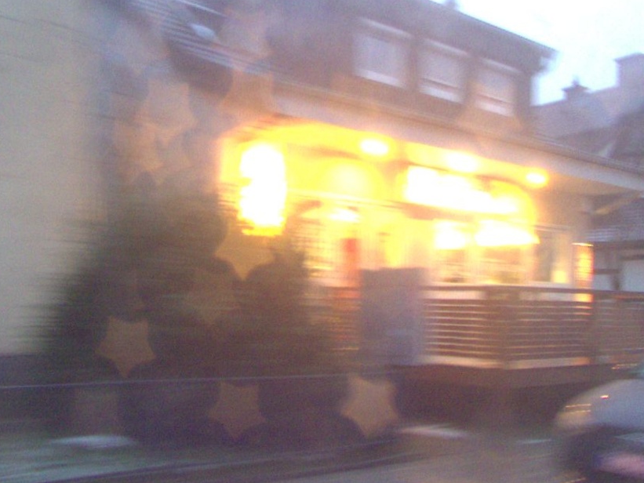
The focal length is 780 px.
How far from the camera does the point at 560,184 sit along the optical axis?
15.6 metres

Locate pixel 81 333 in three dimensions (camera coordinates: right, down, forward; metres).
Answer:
(-2.38, 0.87, 7.52)

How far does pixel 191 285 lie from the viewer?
294 inches

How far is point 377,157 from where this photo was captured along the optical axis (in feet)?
41.1

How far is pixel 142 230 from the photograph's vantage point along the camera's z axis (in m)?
7.65

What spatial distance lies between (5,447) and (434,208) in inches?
342

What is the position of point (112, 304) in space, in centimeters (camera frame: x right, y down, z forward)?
(-206, 59, 752)

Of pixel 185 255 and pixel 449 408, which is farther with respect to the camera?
pixel 449 408

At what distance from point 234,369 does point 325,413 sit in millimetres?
1130

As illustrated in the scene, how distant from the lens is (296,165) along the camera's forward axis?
11459 millimetres

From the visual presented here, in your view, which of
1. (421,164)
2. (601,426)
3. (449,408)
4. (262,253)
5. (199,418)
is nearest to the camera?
(601,426)

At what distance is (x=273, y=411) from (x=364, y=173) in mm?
5803

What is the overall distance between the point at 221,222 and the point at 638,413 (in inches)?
169

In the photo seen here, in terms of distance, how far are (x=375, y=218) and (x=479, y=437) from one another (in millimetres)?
5814

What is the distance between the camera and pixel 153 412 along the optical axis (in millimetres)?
6948

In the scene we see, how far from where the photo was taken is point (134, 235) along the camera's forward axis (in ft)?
25.6

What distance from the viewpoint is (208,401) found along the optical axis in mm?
7058

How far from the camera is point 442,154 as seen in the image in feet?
41.5

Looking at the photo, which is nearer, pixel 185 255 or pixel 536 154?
pixel 185 255

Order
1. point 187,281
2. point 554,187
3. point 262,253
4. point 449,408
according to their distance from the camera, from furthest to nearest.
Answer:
point 554,187 → point 449,408 → point 262,253 → point 187,281

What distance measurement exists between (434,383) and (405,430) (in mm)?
2316

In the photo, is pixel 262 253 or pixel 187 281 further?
pixel 262 253

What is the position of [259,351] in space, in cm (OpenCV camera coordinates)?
(-61, 101, 739)
